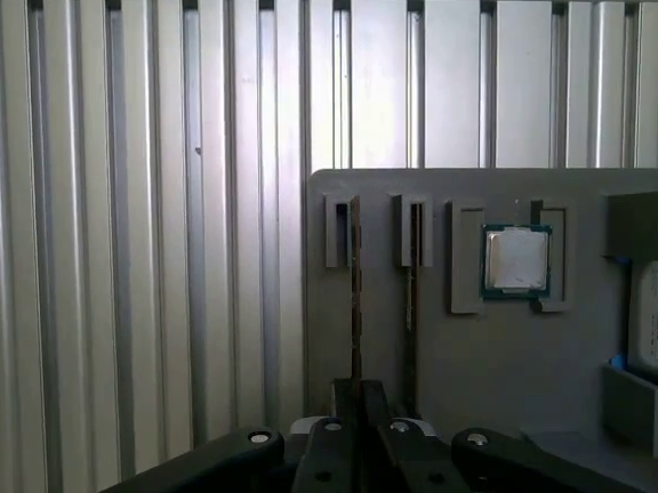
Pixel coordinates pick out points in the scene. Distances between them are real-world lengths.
| dist point (402, 160) to point (343, 468) | 179 millimeters |
| spatial distance point (371, 272) to point (643, 312) | 139 millimeters |
| d(point (118, 200), point (288, 410)) | 145 millimeters |
